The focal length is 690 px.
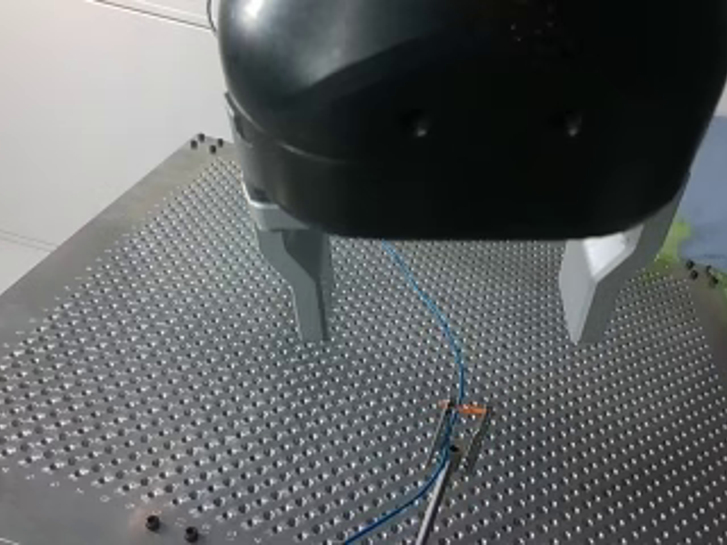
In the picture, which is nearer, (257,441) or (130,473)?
(130,473)

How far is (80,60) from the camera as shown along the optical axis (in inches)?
62.32

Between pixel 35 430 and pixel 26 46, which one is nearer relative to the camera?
pixel 35 430

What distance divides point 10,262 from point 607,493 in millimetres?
1700

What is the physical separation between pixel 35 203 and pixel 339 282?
1300mm

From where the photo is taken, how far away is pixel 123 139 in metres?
1.670

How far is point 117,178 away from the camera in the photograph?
1733mm

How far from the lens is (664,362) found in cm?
80.3

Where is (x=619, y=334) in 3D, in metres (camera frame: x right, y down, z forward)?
(0.314, 0.077, 0.833)

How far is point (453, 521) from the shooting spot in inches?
22.14

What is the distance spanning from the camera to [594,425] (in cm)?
68.8

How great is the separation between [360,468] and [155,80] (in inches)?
48.41

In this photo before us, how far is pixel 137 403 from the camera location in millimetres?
616

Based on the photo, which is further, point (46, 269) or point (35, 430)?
point (46, 269)

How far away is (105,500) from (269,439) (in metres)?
0.138

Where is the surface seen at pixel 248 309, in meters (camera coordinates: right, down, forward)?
(-0.124, 0.041, 0.752)

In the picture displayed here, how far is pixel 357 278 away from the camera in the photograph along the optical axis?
2.763 feet

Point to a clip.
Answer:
(460, 409)
